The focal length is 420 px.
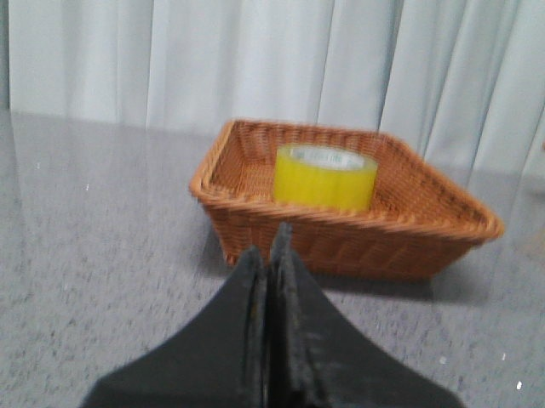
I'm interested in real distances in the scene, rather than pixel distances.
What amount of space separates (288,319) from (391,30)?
2.406 ft

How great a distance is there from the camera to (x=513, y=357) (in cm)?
27.3

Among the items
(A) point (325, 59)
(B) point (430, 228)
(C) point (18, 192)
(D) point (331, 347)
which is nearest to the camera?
(D) point (331, 347)

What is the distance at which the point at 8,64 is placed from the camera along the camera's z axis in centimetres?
75.9

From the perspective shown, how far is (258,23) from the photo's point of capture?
0.724m

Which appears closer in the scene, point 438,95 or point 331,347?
point 331,347

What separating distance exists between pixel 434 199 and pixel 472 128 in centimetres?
44.8

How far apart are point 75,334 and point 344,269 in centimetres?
19.6

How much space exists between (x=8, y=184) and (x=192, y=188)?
0.271m

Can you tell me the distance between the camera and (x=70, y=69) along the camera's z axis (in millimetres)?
759

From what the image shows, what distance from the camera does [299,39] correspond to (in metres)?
0.728

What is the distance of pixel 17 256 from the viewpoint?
0.319m

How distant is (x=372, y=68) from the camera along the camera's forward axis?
2.438ft

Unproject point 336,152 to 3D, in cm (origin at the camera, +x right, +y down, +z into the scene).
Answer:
(7.6, -3.9, 49.6)

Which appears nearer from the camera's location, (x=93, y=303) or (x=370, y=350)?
(x=370, y=350)

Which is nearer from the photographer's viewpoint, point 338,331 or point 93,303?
point 338,331

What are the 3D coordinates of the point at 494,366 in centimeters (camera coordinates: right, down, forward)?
(13.8, 11.4, 26.3)

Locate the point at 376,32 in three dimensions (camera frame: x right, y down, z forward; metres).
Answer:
(0.178, -0.263, 0.723)

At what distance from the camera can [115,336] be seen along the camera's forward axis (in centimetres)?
24.8

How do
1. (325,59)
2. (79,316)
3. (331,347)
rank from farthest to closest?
1. (325,59)
2. (79,316)
3. (331,347)

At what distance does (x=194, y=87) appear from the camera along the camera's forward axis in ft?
2.499

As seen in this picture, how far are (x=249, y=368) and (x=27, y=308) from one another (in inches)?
9.87

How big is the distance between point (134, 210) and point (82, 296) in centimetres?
15.2
